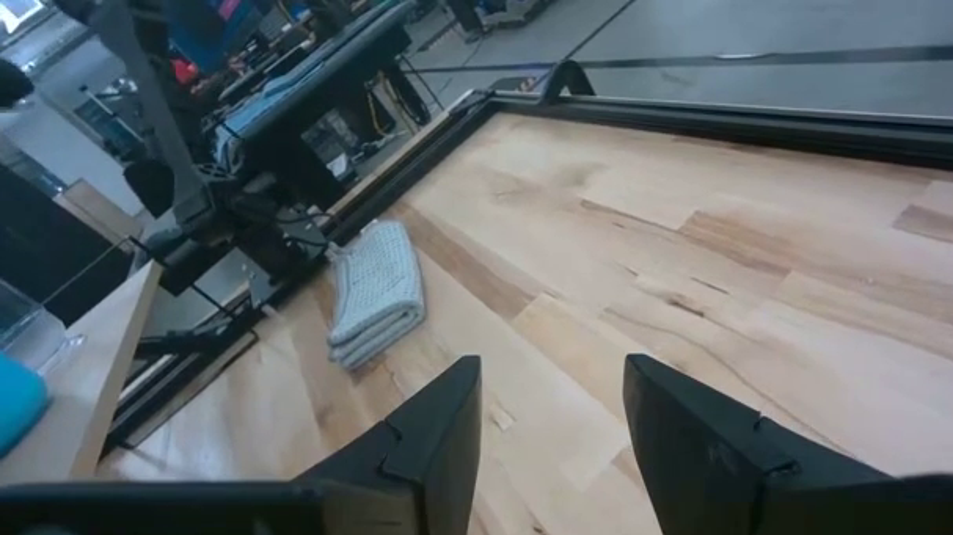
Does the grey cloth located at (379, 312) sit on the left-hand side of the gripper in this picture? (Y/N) Y.
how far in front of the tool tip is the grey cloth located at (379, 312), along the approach 32.5 centimetres along the approach axis.
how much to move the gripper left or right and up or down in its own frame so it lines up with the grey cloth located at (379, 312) It's 12.4 centimetres left and 12.9 centimetres down in the gripper's frame.
